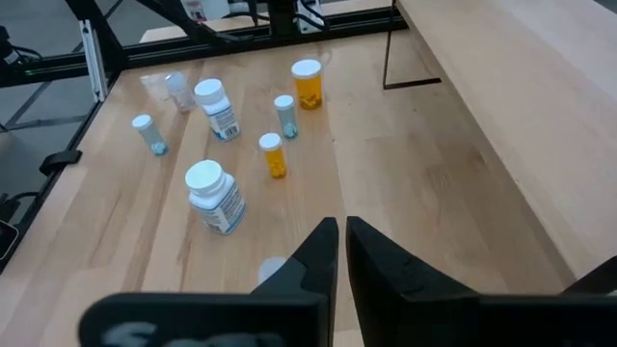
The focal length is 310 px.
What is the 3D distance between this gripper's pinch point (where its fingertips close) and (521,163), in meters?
0.174

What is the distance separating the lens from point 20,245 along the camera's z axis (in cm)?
39.7

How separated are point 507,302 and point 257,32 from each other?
0.722 m

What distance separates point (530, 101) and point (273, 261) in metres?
0.258

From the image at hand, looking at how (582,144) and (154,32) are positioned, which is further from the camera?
(154,32)

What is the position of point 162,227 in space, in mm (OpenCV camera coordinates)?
(-185, 66, 390)

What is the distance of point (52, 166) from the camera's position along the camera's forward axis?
484 mm

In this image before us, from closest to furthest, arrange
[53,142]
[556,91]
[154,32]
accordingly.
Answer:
1. [556,91]
2. [154,32]
3. [53,142]

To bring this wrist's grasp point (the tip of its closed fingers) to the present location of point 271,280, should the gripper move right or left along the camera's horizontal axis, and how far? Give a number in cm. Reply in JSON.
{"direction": "left", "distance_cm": 1.8}

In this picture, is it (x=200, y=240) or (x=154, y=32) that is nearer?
(x=200, y=240)

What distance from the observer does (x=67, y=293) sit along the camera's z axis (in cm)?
34.7

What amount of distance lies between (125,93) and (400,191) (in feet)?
1.807

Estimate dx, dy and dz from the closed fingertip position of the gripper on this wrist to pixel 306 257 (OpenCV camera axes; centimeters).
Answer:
(-1.1, 0.1, -3.6)

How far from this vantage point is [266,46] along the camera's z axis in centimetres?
65.6

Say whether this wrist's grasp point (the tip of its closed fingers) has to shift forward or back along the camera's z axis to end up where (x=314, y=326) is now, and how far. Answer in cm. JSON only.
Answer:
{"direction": "back", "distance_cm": 7.3}

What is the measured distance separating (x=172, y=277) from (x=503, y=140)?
0.348m

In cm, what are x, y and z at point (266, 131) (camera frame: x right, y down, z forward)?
(-6.7, -6.8, 48.7)

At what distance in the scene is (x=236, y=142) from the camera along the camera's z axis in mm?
478

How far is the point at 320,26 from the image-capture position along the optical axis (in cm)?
64.0

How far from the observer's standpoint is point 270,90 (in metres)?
0.558

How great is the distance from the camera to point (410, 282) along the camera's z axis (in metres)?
0.061

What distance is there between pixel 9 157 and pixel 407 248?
2446mm

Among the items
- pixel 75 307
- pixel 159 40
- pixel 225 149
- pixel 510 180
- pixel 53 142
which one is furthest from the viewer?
pixel 53 142

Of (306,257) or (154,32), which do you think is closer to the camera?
(306,257)

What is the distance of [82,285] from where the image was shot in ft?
1.152

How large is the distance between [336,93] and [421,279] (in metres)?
0.496

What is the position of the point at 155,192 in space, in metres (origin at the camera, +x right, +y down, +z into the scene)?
(-0.213, 0.023, 0.430)
